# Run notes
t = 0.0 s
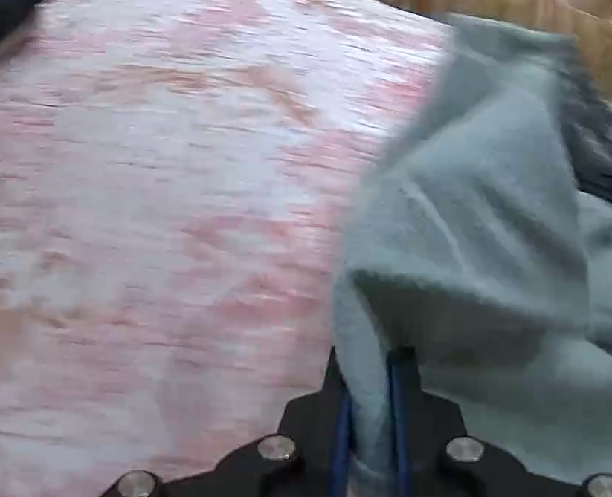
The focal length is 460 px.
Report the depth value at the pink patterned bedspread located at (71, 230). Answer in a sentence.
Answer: Seen from the camera, the pink patterned bedspread located at (71, 230) lies at a depth of 21.2 cm.
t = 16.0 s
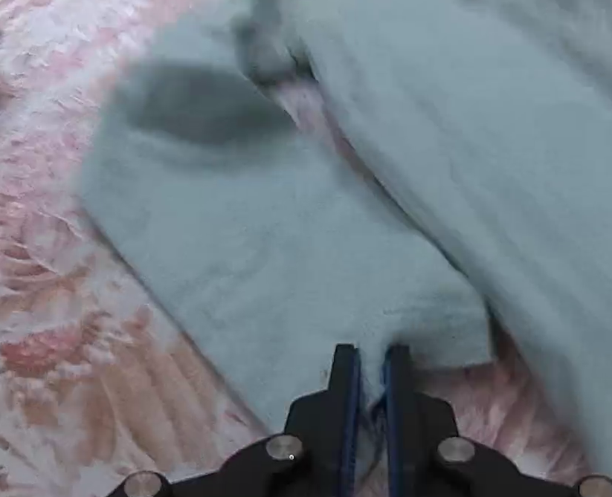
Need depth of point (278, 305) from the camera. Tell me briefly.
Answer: In camera coordinates, point (278, 305) has a depth of 15.5 cm.
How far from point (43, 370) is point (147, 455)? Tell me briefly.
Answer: Point (147, 455) and point (43, 370) sit about 5.6 cm from each other.
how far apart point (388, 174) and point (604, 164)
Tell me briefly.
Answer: The distance of point (388, 174) from point (604, 164) is about 10.5 cm.
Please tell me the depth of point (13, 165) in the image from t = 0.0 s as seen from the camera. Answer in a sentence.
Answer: The image puts point (13, 165) in the image from t = 0.0 s at a depth of 23.1 cm.
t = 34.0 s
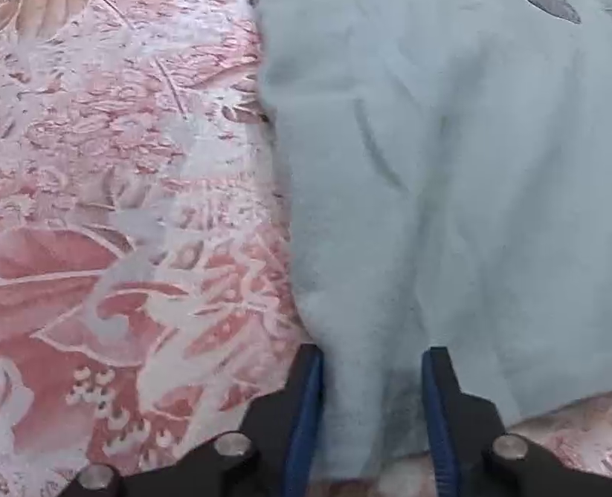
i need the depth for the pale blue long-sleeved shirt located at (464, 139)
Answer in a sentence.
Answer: The image puts the pale blue long-sleeved shirt located at (464, 139) at a depth of 18.9 cm.
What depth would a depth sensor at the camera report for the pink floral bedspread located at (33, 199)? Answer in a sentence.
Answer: The distance between the lens and the pink floral bedspread located at (33, 199) is 13.9 cm.
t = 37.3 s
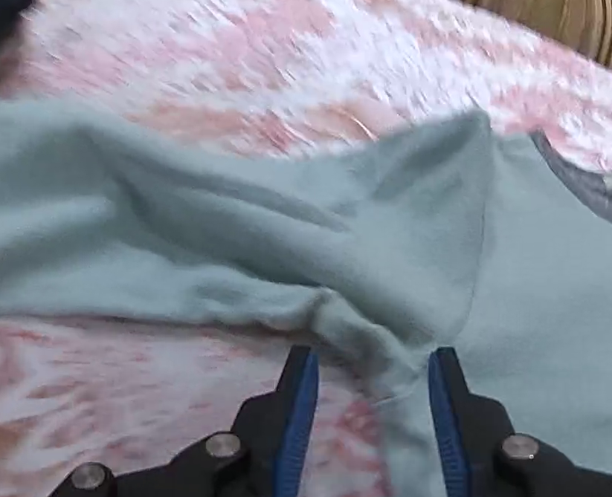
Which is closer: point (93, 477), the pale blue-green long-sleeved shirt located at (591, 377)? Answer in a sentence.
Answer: Point (93, 477) and the pale blue-green long-sleeved shirt located at (591, 377) differ in depth, and the closer of them is point (93, 477).
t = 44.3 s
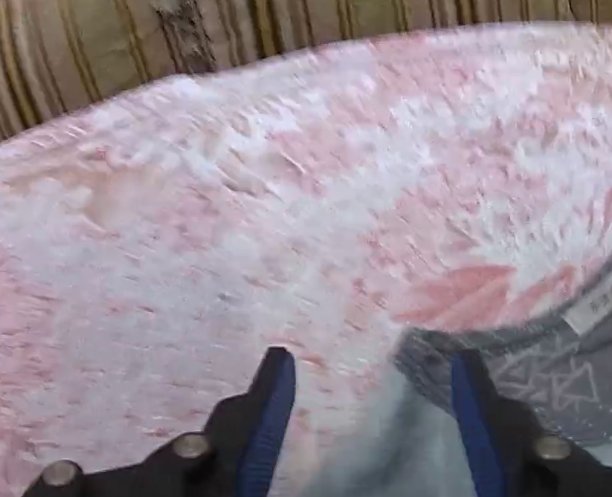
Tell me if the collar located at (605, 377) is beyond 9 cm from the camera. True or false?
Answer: true
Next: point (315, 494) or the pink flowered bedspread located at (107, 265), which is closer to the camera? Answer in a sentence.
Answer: Of point (315, 494) and the pink flowered bedspread located at (107, 265), the camera is closer to point (315, 494).
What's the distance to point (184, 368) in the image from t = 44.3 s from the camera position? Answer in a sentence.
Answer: The estimated depth of point (184, 368) in the image from t = 44.3 s from the camera is 16.0 cm.
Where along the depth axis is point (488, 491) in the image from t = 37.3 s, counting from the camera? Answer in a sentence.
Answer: Point (488, 491) in the image from t = 37.3 s is at a depth of 6.7 cm.
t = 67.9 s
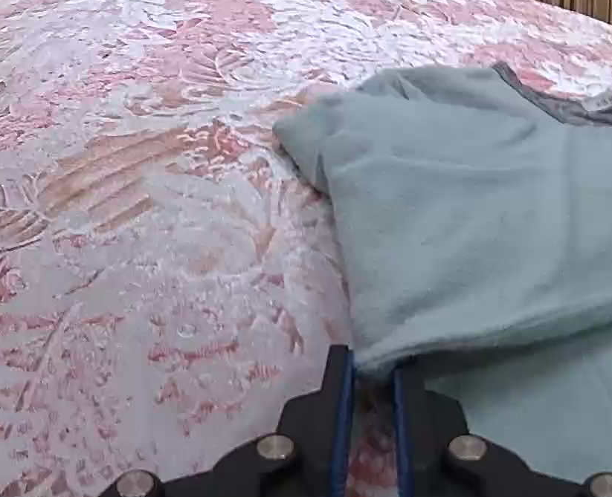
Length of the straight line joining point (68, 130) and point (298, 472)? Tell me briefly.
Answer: From point (68, 130) to point (298, 472) it is 19.6 cm.
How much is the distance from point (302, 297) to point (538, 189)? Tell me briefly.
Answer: The 3D distance between point (302, 297) and point (538, 189) comes to 9.8 cm.
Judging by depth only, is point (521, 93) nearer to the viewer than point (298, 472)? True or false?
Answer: false
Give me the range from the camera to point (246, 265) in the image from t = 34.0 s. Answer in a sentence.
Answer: The camera sees point (246, 265) in the image from t = 34.0 s at a depth of 14.4 cm.
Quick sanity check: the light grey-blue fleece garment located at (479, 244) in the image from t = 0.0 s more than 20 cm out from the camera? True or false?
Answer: false
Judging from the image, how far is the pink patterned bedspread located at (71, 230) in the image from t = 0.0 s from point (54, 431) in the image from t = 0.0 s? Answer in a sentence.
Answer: The 3D distance between the pink patterned bedspread located at (71, 230) in the image from t = 0.0 s and point (54, 431) in the image from t = 0.0 s comes to 10.2 cm.
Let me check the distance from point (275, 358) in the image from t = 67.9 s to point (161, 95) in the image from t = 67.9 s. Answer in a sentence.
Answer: The segment joining point (275, 358) in the image from t = 67.9 s and point (161, 95) in the image from t = 67.9 s has a length of 15.4 cm.
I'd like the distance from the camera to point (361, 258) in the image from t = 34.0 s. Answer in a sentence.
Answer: The camera is separated from point (361, 258) in the image from t = 34.0 s by 14.3 cm.
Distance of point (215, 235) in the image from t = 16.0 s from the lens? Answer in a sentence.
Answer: The image puts point (215, 235) in the image from t = 16.0 s at a depth of 17.8 cm.
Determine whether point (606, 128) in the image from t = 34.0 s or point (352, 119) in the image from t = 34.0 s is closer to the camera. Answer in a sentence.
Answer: The nearer to the camera, of point (606, 128) in the image from t = 34.0 s and point (352, 119) in the image from t = 34.0 s, is point (352, 119) in the image from t = 34.0 s.
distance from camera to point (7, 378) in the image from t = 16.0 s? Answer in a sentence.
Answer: Point (7, 378) in the image from t = 16.0 s appears at a camera distance of 14.9 cm.
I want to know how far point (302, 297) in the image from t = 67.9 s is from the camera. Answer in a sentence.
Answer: Point (302, 297) in the image from t = 67.9 s sits 14.6 cm from the camera.
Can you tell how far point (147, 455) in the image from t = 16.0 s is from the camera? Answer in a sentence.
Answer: The scene depth at point (147, 455) in the image from t = 16.0 s is 13.2 cm.
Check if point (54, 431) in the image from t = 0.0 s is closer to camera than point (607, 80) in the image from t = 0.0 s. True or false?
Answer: true
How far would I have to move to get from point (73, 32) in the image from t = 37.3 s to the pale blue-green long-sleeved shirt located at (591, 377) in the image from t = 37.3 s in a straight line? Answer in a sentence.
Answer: Point (73, 32) in the image from t = 37.3 s and the pale blue-green long-sleeved shirt located at (591, 377) in the image from t = 37.3 s sit about 37.5 cm from each other.
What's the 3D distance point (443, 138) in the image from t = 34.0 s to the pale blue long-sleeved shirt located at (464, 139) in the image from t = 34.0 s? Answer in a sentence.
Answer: The vector from point (443, 138) in the image from t = 34.0 s to the pale blue long-sleeved shirt located at (464, 139) in the image from t = 34.0 s has a length of 1.1 cm.
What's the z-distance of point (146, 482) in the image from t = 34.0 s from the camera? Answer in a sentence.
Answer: Point (146, 482) in the image from t = 34.0 s is at a depth of 7.2 cm.
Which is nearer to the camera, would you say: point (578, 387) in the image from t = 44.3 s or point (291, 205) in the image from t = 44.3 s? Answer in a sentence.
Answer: Comparing how far point (578, 387) in the image from t = 44.3 s and point (291, 205) in the image from t = 44.3 s are from the camera, the nearer is point (578, 387) in the image from t = 44.3 s.
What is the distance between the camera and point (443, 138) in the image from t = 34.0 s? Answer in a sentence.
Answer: The z-distance from the camera to point (443, 138) in the image from t = 34.0 s is 18.5 cm.
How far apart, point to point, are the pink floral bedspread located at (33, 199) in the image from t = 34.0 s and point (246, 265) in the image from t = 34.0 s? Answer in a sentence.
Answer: Going straight from the pink floral bedspread located at (33, 199) in the image from t = 34.0 s to point (246, 265) in the image from t = 34.0 s covers 8.1 cm.
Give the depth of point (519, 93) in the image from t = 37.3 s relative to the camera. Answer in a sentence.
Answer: The depth of point (519, 93) in the image from t = 37.3 s is 30.4 cm.
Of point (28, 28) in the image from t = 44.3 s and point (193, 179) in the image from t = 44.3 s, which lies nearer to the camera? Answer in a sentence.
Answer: Checking point (28, 28) in the image from t = 44.3 s against point (193, 179) in the image from t = 44.3 s, the one with less depth is point (193, 179) in the image from t = 44.3 s.
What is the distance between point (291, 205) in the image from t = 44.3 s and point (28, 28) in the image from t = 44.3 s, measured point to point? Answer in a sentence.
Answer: The distance from point (291, 205) in the image from t = 44.3 s to point (28, 28) in the image from t = 44.3 s is 45.6 cm.
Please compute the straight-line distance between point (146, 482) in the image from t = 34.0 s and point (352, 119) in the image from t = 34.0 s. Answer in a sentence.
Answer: Point (146, 482) in the image from t = 34.0 s and point (352, 119) in the image from t = 34.0 s are 14.9 cm apart.
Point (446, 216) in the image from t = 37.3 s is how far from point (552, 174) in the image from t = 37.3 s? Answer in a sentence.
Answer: Point (446, 216) in the image from t = 37.3 s lies at a distance from point (552, 174) in the image from t = 37.3 s of about 9.9 cm.
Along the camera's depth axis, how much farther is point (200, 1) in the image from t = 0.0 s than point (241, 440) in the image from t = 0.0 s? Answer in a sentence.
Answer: The depth offset of point (200, 1) in the image from t = 0.0 s relative to point (241, 440) in the image from t = 0.0 s is 25.0 cm.
